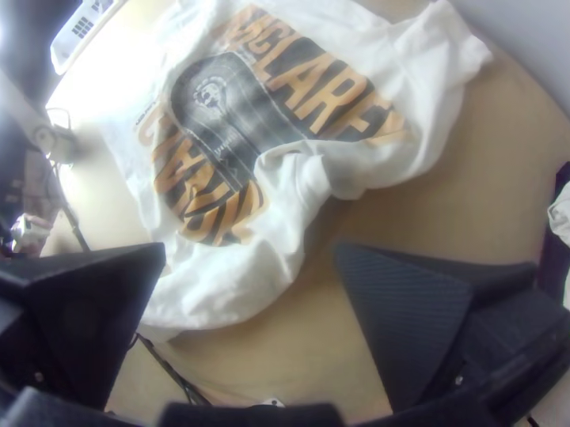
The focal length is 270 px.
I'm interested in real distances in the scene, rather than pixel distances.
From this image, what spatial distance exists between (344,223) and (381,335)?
0.840 feet

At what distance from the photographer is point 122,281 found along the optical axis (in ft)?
0.23

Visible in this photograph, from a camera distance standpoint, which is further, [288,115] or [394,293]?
[288,115]

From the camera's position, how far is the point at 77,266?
52 millimetres

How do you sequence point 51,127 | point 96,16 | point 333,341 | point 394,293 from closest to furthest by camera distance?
point 394,293
point 333,341
point 51,127
point 96,16

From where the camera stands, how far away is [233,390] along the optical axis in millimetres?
343

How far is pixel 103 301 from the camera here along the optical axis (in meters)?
0.06

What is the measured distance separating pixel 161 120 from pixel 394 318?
1.447ft

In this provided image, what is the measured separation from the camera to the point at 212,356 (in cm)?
35.4

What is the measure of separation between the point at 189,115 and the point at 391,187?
31.4 centimetres

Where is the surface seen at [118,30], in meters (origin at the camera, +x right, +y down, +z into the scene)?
(-0.403, -0.446, 0.461)

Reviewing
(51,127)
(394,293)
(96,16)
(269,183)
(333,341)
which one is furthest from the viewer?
(96,16)

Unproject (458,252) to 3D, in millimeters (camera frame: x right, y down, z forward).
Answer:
(225, 56, 297)

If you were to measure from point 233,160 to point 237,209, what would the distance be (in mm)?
69

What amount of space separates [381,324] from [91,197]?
0.53 meters

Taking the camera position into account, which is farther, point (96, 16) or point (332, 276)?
point (96, 16)

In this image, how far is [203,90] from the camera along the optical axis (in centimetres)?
38.5

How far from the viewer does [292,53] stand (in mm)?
359

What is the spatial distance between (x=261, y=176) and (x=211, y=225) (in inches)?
4.47

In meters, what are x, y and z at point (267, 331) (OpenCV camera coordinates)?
(-0.020, 0.160, 0.341)

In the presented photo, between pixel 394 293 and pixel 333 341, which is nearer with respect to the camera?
pixel 394 293

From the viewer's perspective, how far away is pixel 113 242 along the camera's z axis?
40.5 cm

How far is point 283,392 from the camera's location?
12.95 inches
